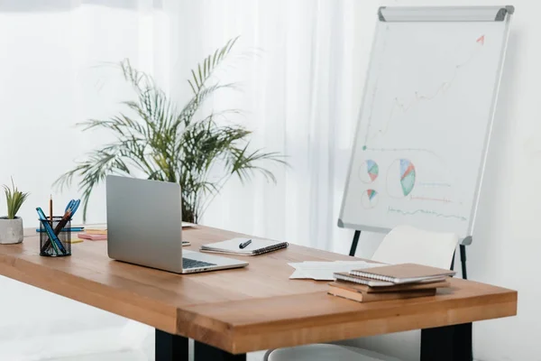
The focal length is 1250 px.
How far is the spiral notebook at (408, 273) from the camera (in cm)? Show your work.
Endpoints: (359, 277), (450, 270)
True span: about 21.8 cm
Span in pixels = sqrt((450 - 359)^2 + (277 - 270)^2) = 91 px
Depth = focal length * true span / span in pixels = 1250 * 21.8 / 91 = 299.5 cm
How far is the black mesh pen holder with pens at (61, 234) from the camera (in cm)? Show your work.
Endpoints: (55, 216), (55, 256)
True span: about 12.4 cm
Span in pixels = 256 - 216 = 40 px
Depth = focal length * true span / span in pixels = 1250 * 12.4 / 40 = 387.5 cm
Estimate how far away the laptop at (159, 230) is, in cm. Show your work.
Endpoints: (107, 245), (247, 262)
True span: about 39.7 cm
Span in pixels = sqrt((247 - 107)^2 + (262 - 245)^2) = 141 px
Depth = focal length * true span / span in pixels = 1250 * 39.7 / 141 = 352.0 cm
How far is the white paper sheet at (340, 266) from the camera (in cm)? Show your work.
Endpoints: (289, 265), (381, 264)
True span: about 26.0 cm
Span in pixels = sqrt((381 - 289)^2 + (265 - 264)^2) = 92 px
Depth = focal length * true span / span in pixels = 1250 * 26.0 / 92 = 353.3 cm
